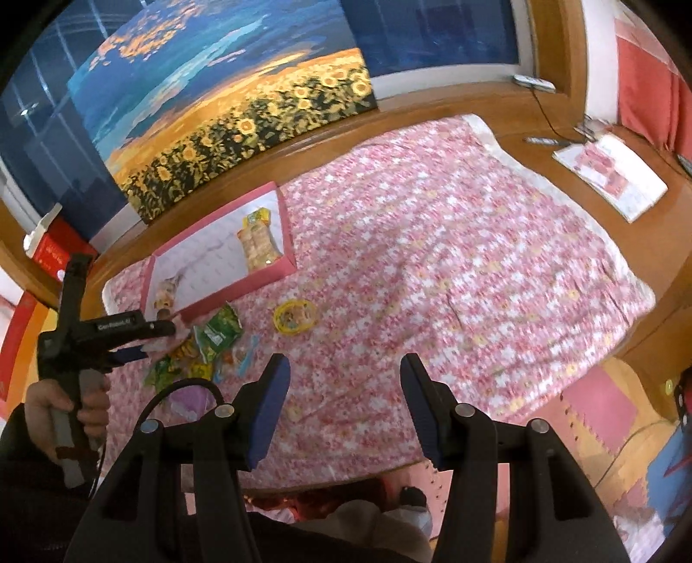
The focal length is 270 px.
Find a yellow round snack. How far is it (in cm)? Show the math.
Pixel: (296, 316)
Edge pixels: (295, 299), (295, 335)
Size in pixels = 335 - 299 = 36 px
Physical size ~ 3.9 cm
Depth = focal length * physical size / size in pixels = 270 * 3.9 / 36 = 29.2 cm
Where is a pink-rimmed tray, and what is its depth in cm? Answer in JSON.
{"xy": [264, 277], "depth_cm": 31.2}
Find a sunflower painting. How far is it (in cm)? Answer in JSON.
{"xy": [242, 113], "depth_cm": 33.7}
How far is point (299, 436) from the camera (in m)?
0.205
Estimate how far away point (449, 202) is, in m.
0.307
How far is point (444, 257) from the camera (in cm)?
26.7
